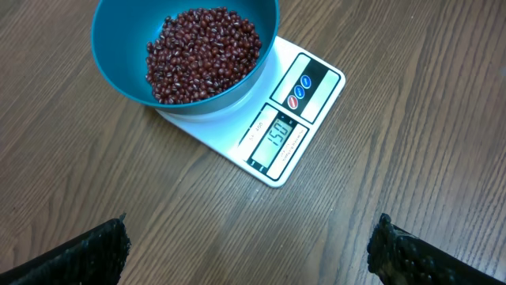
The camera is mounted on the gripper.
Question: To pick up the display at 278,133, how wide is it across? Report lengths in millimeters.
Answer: It measures about 20 mm.

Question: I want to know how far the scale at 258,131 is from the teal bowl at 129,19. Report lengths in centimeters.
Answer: Looks like 17.6 cm.

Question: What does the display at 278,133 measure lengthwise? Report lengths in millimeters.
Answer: Approximately 51 mm.

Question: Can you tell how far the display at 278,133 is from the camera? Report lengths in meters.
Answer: Roughly 0.276 m from the viewpoint.

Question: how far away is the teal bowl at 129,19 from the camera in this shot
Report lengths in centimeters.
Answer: I'd say 26.1 cm.

